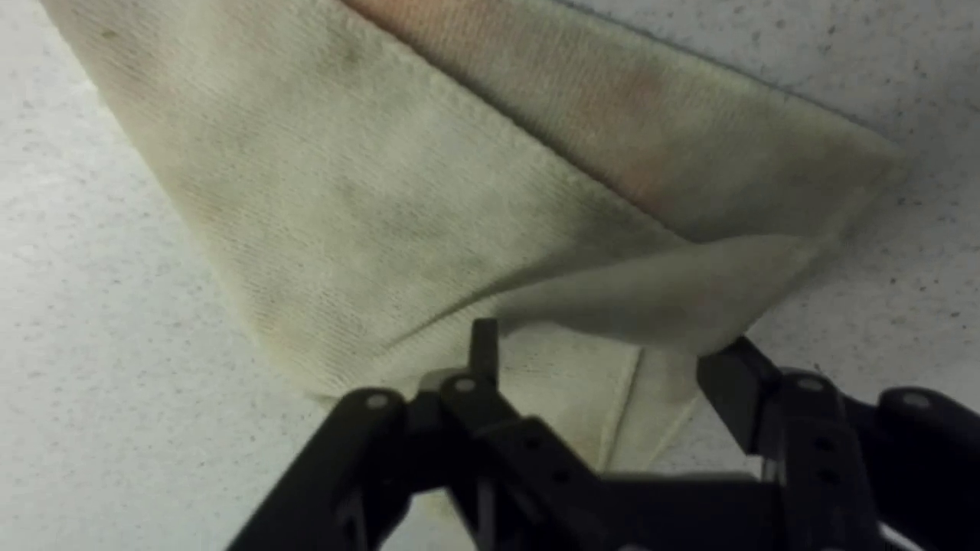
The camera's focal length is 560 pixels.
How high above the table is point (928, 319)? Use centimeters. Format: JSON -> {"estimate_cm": 0.0}
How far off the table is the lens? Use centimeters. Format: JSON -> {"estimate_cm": 15.9}
